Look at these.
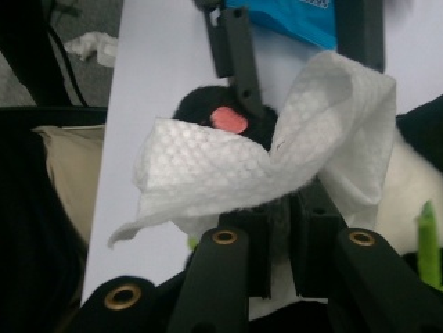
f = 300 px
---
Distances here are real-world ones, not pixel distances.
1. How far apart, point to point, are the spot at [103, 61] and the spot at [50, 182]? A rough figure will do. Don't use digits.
thirty-five inches
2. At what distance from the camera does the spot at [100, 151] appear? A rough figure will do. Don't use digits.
fourteen inches
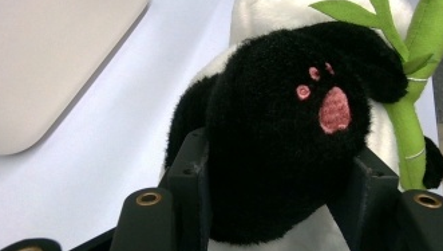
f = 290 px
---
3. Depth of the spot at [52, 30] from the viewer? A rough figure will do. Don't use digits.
ten inches
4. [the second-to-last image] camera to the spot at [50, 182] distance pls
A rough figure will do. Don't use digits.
thirteen inches
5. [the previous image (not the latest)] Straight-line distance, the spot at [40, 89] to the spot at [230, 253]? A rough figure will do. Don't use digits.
twenty-one inches
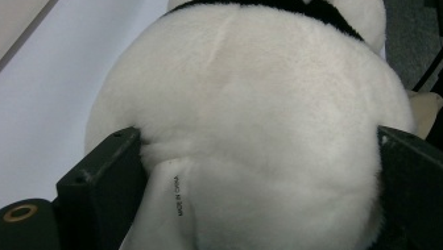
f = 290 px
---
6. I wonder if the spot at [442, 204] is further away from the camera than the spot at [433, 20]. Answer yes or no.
no
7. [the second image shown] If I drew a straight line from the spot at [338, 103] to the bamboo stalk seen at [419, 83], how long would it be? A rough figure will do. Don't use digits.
two inches
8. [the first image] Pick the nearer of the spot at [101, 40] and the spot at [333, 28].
the spot at [333, 28]
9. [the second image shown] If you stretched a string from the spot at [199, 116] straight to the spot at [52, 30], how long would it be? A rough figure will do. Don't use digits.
eight inches
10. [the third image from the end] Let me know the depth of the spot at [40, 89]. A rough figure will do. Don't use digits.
nineteen inches
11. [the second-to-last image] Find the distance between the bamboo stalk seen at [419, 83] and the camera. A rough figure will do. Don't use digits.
four inches
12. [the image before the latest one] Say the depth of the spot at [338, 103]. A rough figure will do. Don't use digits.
three inches
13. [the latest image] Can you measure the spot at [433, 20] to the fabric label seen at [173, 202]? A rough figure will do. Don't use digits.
fifty-six inches
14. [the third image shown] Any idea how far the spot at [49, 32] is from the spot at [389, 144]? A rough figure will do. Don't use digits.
twelve inches
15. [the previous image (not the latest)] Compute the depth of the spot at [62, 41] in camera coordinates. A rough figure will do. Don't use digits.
ten inches
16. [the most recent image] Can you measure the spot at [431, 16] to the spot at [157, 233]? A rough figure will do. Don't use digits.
fifty-seven inches
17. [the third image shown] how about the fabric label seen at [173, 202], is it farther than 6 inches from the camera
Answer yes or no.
no
